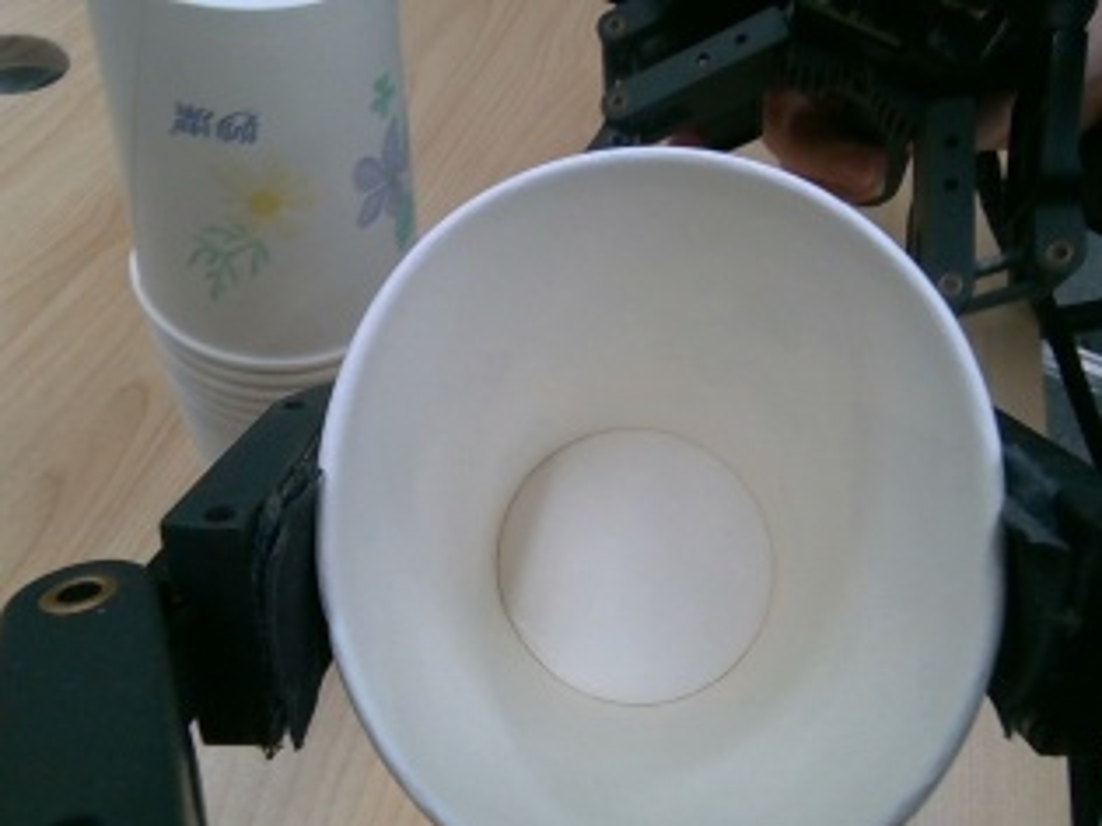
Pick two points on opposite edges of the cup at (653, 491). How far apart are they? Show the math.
Actual size ~ 7.0 cm
Endpoints: (323, 491), (1002, 491)
Size in the image = 1002 - 323 = 679 px
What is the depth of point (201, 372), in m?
0.184
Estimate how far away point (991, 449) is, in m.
0.078
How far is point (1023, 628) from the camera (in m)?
0.074
